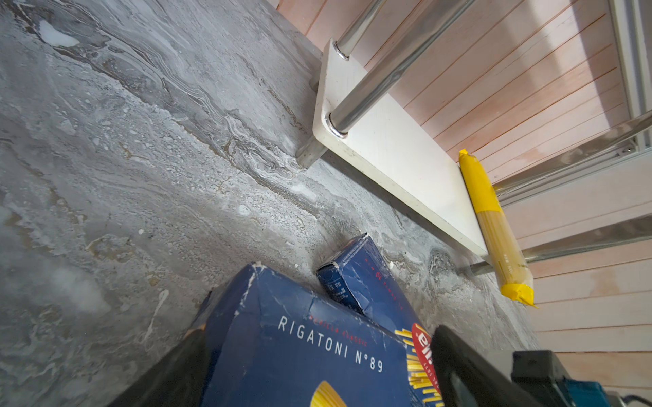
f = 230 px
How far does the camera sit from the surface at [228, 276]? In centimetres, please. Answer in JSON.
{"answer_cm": 18}
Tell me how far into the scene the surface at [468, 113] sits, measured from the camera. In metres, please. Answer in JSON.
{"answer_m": 0.59}
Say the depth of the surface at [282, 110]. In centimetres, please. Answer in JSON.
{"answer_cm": 30}
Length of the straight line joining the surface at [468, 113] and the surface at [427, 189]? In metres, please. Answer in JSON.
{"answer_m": 0.40}
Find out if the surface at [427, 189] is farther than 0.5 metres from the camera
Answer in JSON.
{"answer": false}
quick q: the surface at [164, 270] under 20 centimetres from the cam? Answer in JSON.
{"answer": true}
